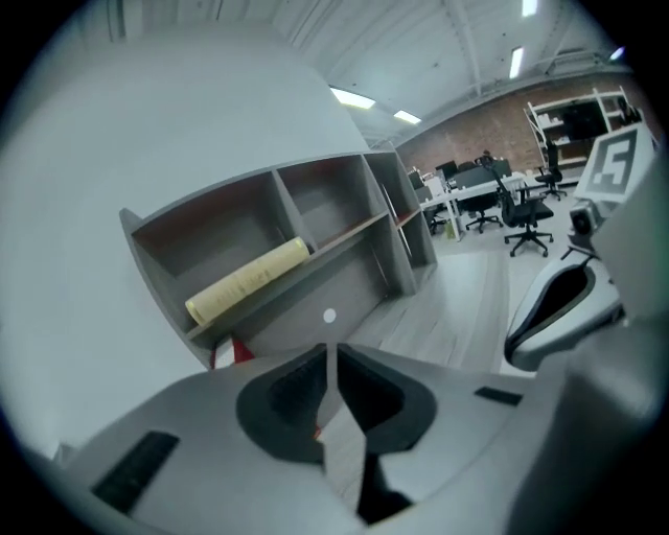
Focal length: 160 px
- Need depth of the spot at pixel 197,191 from the camera.
- 21.0 cm
- Which is closer to where the photo was taken from, the spot at pixel 261,354 or the spot at pixel 476,221?
- the spot at pixel 261,354
- Find the depth of the spot at pixel 362,189.
- 50.8 cm
- More than 20 cm between the camera and the spot at pixel 341,332?
- yes
- Depth estimate for the spot at pixel 396,369, please.
- 6.8 cm
